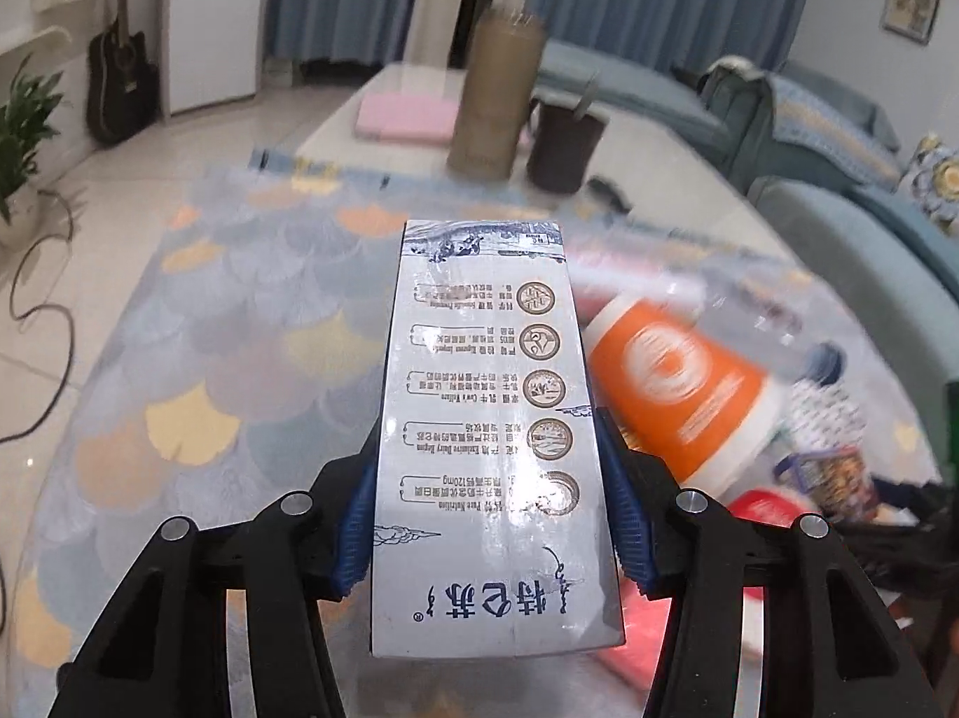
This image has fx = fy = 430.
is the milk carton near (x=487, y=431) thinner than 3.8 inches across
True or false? True
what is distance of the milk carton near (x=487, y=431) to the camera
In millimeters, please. About 101 millimeters
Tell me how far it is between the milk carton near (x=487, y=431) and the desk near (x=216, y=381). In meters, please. About 0.176 meters
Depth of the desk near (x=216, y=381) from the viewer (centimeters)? About 19.5 centimeters
